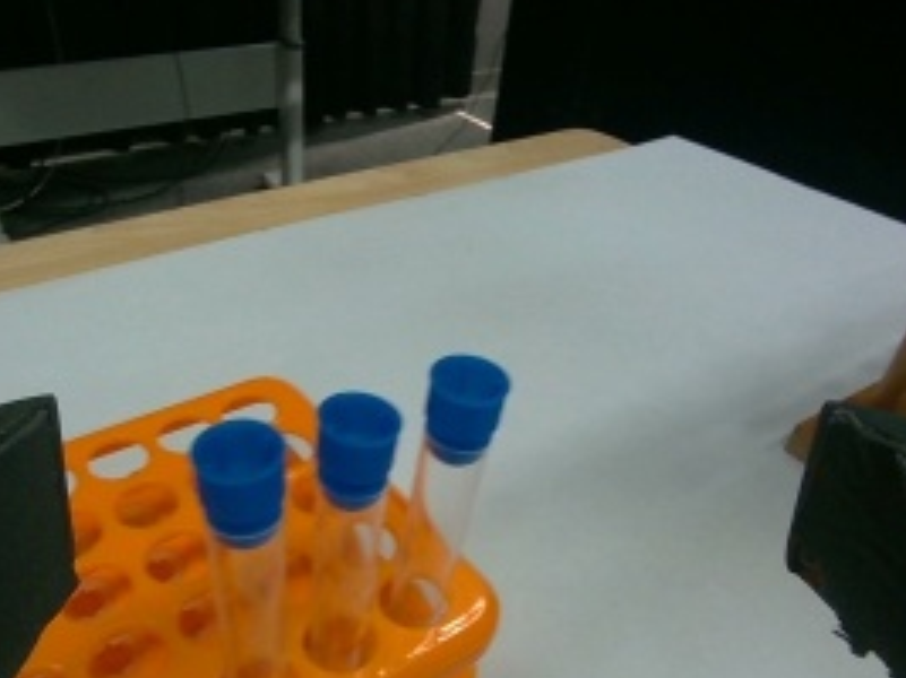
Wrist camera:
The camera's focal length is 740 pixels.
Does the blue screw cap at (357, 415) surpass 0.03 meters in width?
Nope
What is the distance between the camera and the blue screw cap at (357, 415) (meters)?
0.142
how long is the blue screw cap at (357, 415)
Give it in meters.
0.022
